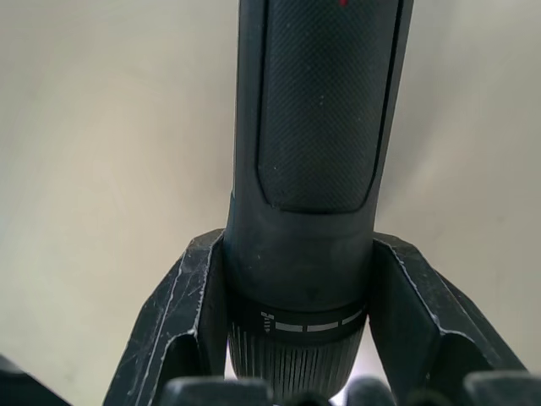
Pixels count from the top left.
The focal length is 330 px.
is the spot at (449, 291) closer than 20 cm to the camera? yes
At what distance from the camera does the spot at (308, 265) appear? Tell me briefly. 7.1 cm.
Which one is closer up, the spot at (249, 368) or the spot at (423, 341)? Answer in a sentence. I'd say the spot at (423, 341).
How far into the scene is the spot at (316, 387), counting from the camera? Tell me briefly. 8.6 cm or so.
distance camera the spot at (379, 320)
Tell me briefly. Looks like 7.9 cm.
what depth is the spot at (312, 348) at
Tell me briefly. About 7.8 cm.
